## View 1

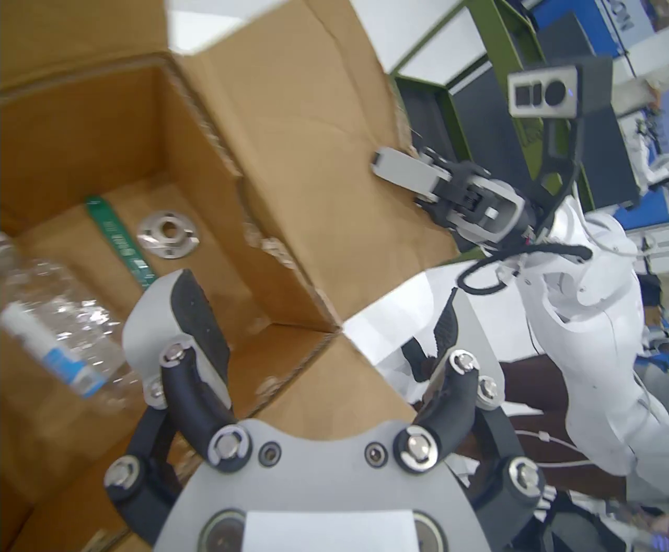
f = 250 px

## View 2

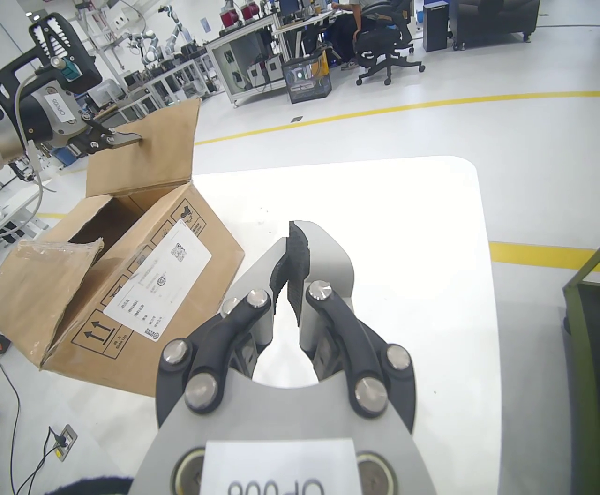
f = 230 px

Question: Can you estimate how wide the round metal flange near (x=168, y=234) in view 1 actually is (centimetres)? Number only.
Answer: 5.6

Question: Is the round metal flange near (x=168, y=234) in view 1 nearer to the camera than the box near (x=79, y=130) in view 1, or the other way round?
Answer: box

